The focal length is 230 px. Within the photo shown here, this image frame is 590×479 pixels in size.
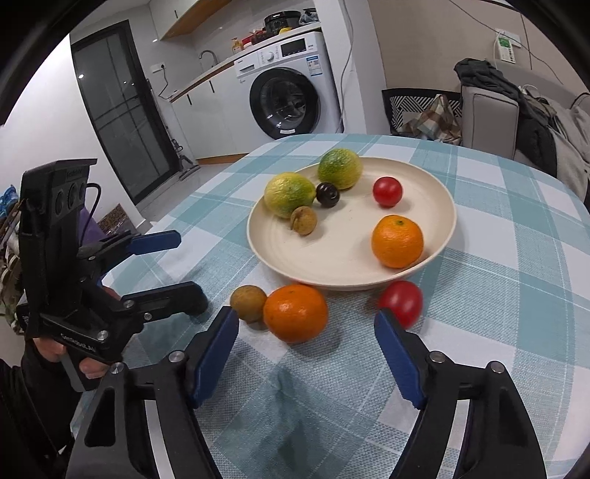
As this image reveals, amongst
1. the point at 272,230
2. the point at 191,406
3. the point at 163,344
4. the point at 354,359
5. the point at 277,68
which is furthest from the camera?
the point at 277,68

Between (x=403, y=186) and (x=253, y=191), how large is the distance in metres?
0.195

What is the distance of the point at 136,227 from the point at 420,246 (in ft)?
5.221

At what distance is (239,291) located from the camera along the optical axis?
5.65 inches

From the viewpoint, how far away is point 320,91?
33.66 inches

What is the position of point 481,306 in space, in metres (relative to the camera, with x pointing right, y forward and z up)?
(0.120, 0.118, -0.035)

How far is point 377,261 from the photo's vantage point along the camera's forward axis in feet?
0.533

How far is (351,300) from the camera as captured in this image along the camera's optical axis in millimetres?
149

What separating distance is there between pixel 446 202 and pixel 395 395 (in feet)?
0.509

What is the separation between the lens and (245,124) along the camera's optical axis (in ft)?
4.037

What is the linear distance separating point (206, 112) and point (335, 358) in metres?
1.784

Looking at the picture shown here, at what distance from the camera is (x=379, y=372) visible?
11.1cm

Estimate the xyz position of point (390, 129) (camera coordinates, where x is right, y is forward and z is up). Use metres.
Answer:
(0.549, 1.231, 0.814)

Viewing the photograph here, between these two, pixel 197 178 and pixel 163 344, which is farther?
pixel 197 178

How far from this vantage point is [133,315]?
0.093 metres

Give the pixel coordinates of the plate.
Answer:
[344, 252]

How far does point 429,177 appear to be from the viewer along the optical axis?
0.616 ft
